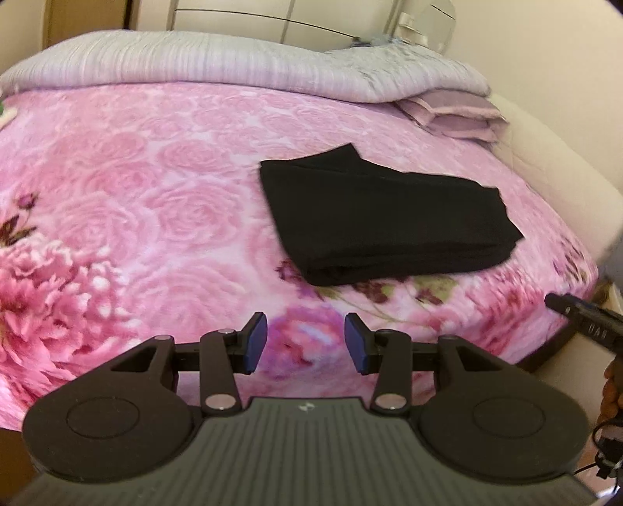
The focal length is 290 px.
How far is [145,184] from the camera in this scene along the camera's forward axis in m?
0.328

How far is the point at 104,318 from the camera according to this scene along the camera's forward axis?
0.190m

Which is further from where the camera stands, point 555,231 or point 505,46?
point 505,46

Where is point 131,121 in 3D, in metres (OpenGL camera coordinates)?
(-0.355, 0.261, -0.467)

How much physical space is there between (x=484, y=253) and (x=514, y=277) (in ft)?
0.308

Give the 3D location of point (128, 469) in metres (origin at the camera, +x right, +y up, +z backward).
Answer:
(-0.032, -0.040, -0.033)

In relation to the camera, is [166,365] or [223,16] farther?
[223,16]

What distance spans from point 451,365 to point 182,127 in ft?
1.866

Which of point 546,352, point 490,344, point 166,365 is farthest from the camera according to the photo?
point 546,352

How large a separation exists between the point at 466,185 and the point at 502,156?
2.613ft

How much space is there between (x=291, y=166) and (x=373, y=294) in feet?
0.695

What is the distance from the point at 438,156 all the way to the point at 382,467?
0.855 meters

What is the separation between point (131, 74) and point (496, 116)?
1340 mm

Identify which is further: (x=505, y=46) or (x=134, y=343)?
(x=505, y=46)

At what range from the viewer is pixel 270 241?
311 mm

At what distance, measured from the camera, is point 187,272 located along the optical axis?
0.251 meters

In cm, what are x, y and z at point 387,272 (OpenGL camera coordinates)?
(8.6, -2.4, -30.3)

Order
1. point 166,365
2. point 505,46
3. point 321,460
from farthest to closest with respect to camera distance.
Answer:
point 505,46
point 166,365
point 321,460

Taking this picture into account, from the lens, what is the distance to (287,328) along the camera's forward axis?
241 mm

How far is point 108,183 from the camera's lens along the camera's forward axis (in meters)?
0.310

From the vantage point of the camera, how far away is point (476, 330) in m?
0.332

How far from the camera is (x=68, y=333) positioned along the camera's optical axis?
16.8cm

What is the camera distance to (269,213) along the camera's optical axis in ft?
1.130
